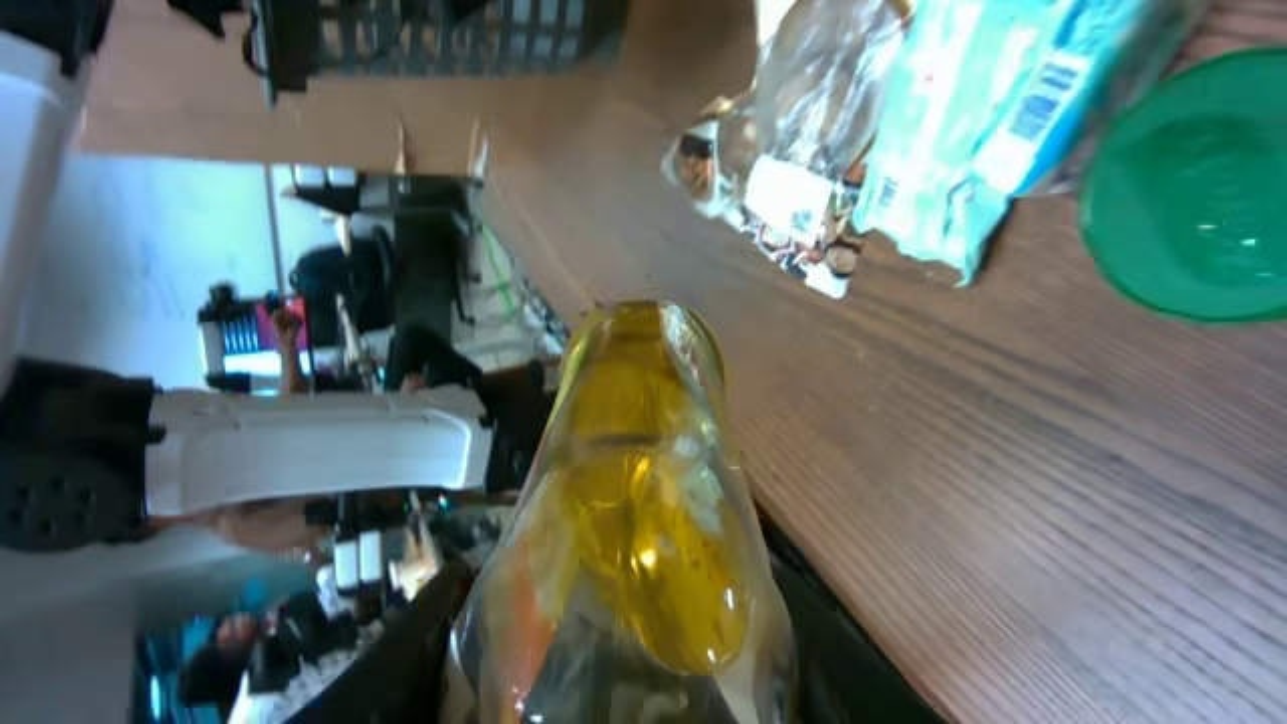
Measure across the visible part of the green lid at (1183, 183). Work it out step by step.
Real size ≈ 6.1 cm
Edge pixels: (1183, 73), (1183, 316)
Apparent size = 316 − 73 = 243 px
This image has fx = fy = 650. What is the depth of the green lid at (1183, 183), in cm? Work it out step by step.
Distance from the camera = focal length × real size / apparent size = 650 × 6.1 / 243 = 16.3 cm
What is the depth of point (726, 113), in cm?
40.7
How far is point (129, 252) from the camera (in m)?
4.07
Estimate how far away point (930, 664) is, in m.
0.34
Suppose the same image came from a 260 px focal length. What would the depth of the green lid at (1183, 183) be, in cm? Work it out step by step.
Distance from the camera = focal length × real size / apparent size = 260 × 6.1 / 243 = 6.5 cm
